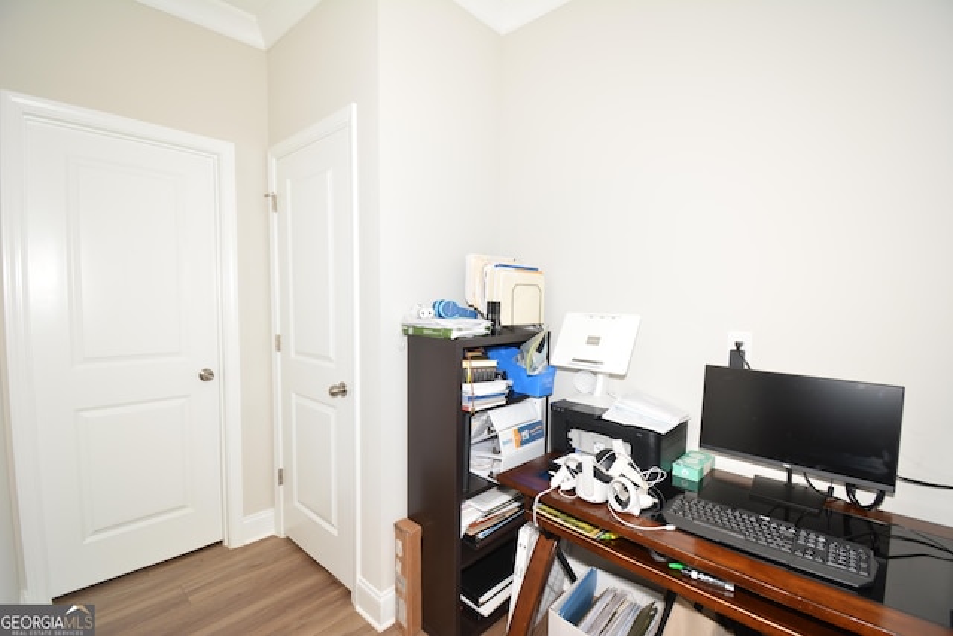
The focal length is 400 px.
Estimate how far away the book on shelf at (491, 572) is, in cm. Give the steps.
Edges: (460, 590), (515, 554)
Actual span ≈ 28.5 cm
Apparent span = √((515 - 460)² + (590 - 554)²) = 66 px
Depth = focal length × actual span / apparent span = 400 × 28.5 / 66 = 172.7 cm
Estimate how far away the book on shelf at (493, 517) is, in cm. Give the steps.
Edges: (462, 535), (522, 501)
Actual span ≈ 28.3 cm
Apparent span = √((522 - 462)² + (535 - 501)²) = 69 px
Depth = focal length × actual span / apparent span = 400 × 28.3 / 69 = 164.1 cm
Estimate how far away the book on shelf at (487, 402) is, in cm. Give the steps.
Edges: (461, 405), (506, 402)
Actual span ≈ 17.9 cm
Apparent span = √((506 - 461)² + (405 - 402)²) = 45 px
Depth = focal length × actual span / apparent span = 400 × 17.9 / 45 = 159.1 cm
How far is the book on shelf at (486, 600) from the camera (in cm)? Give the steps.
Edges: (461, 601), (513, 584)
Actual span ≈ 22.1 cm
Apparent span = √((513 - 461)² + (601 - 584)²) = 55 px
Depth = focal length × actual span / apparent span = 400 × 22.1 / 55 = 160.7 cm
